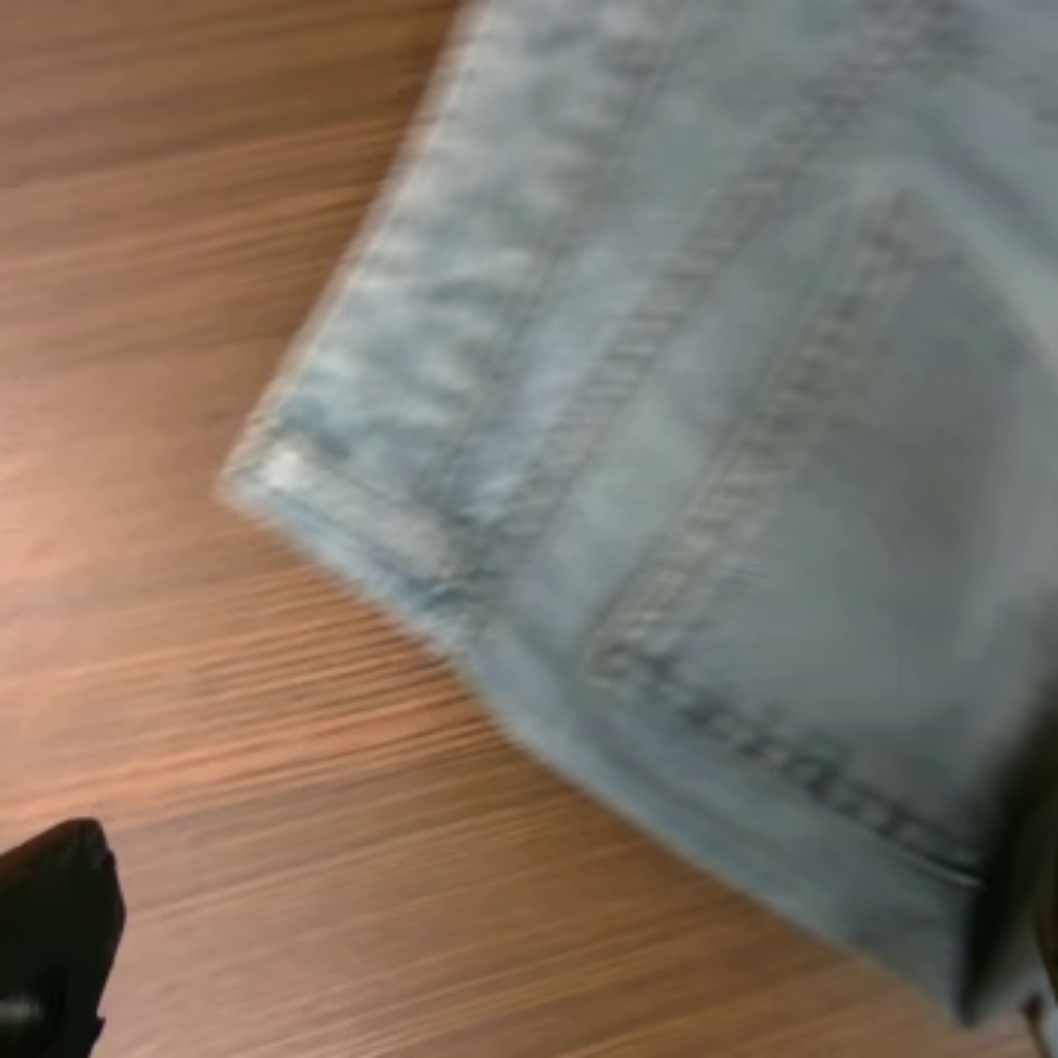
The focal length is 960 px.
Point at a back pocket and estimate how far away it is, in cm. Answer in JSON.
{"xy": [841, 618], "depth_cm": 24.2}
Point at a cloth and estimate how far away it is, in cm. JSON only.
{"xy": [889, 409], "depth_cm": 24.0}
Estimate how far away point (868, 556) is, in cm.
24.2
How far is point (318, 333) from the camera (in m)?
0.214
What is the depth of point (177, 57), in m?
0.204
